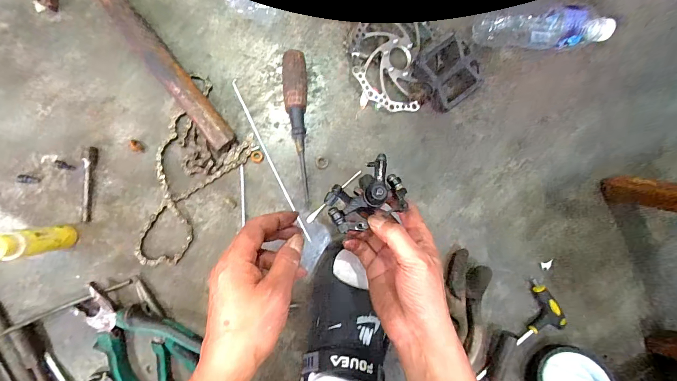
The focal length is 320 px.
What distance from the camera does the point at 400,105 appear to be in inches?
18.39

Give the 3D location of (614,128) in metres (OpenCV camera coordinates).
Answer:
(0.450, -0.101, 0.518)

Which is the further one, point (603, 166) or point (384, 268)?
point (603, 166)

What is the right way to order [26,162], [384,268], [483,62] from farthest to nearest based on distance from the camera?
1. [483,62]
2. [26,162]
3. [384,268]

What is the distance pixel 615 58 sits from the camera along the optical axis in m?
0.530

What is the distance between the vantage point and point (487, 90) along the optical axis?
1.642 ft

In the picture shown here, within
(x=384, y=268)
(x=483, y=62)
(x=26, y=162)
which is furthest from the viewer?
(x=483, y=62)

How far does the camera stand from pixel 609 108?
1.692ft

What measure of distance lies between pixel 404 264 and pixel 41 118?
47.3 cm

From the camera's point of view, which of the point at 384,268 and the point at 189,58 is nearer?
the point at 384,268

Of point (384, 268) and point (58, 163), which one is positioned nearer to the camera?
point (384, 268)

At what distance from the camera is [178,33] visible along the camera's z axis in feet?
1.391

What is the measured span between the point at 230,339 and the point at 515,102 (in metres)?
0.515

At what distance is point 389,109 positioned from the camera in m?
0.464

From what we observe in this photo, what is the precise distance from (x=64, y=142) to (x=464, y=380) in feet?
1.725

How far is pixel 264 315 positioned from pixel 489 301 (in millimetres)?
396

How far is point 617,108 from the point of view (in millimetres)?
516

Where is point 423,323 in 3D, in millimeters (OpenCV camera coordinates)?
(77, 121, 291)

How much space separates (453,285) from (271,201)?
0.296 m

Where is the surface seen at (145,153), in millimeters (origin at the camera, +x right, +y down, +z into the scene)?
(-255, -49, 421)

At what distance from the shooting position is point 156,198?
421mm

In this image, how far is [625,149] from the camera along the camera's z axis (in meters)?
0.521

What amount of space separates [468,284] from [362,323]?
0.187 m
